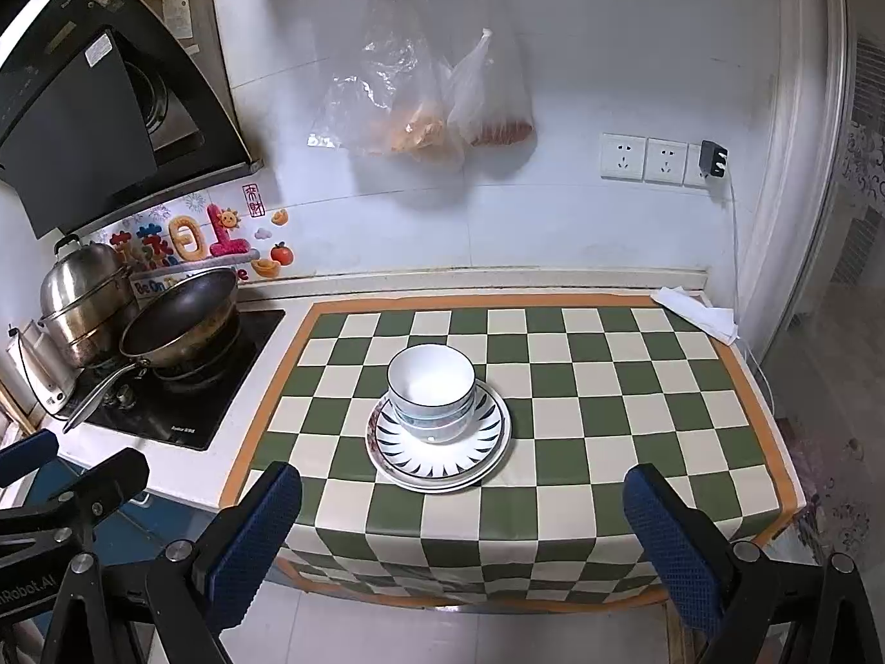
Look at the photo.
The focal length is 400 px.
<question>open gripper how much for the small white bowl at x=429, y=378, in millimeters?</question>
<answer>roughly 110 mm</answer>
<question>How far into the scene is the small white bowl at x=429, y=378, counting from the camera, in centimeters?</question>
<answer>roughly 52.8 cm</answer>
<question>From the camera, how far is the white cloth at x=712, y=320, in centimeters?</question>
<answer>roughly 68.2 cm</answer>
